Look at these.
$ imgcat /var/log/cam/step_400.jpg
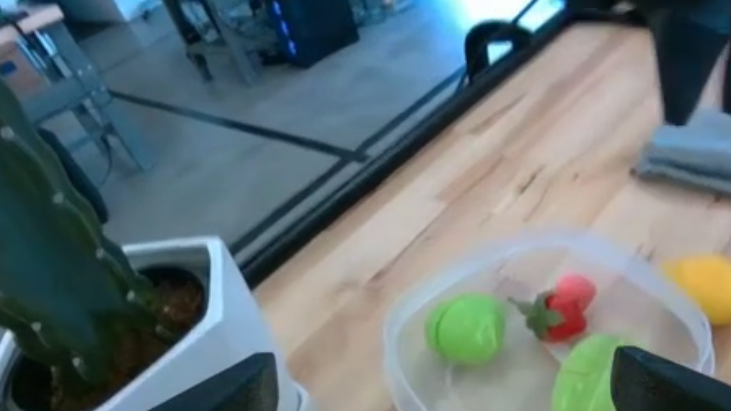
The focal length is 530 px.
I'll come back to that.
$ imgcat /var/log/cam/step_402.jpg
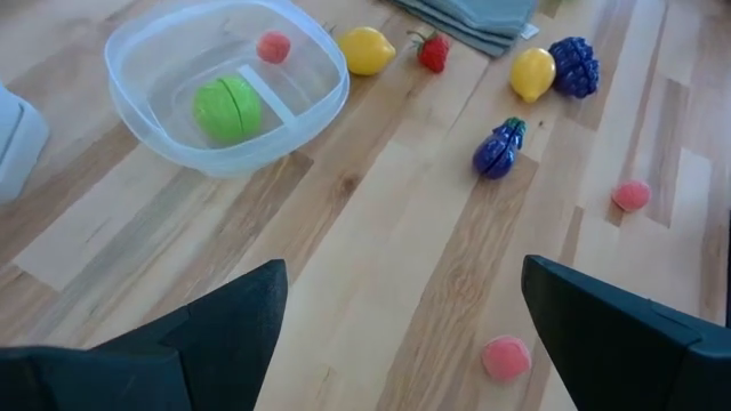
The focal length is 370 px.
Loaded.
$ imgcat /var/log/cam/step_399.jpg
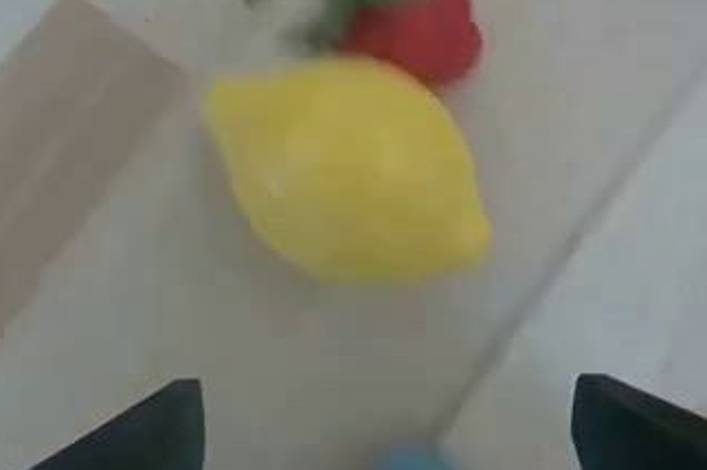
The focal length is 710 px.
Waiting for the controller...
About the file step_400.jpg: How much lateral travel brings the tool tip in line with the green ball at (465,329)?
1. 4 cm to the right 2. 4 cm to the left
1
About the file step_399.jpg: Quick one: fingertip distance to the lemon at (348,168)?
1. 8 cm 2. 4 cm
2
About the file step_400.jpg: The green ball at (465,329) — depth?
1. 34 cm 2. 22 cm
1
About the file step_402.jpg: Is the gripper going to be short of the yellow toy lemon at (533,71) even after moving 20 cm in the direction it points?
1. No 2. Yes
2
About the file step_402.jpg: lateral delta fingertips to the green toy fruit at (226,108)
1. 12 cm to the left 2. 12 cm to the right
1
